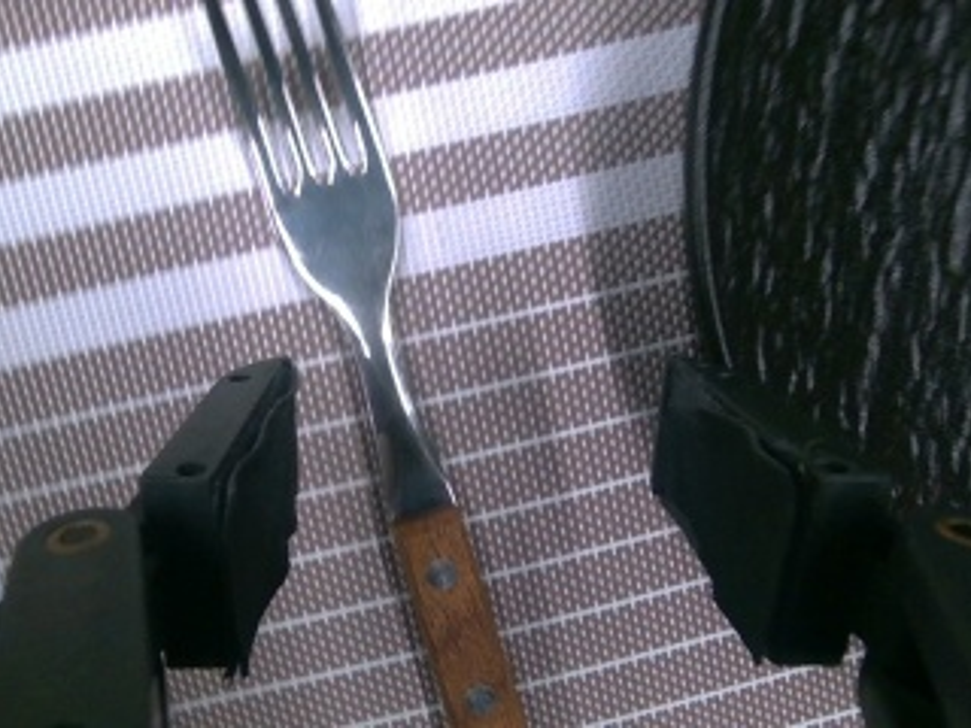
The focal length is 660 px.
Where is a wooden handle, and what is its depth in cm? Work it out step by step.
Position in the image: (435, 544)
Edge pixels: (421, 634), (491, 613)
Size in the image = sqrt((491 - 421)^2 + (634 - 613)^2) = 73 px
Actual size ≈ 1.4 cm
Depth = focal length * actual size / size in the image = 660 * 1.4 / 73 = 12.7 cm
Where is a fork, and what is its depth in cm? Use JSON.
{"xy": [323, 174], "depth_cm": 12.5}
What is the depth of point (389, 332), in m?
0.13
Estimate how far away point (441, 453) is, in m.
0.13
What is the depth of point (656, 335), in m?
0.13
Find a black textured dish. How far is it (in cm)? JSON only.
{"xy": [875, 144], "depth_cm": 11.6}
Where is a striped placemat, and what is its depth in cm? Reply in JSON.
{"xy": [104, 283], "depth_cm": 12.6}
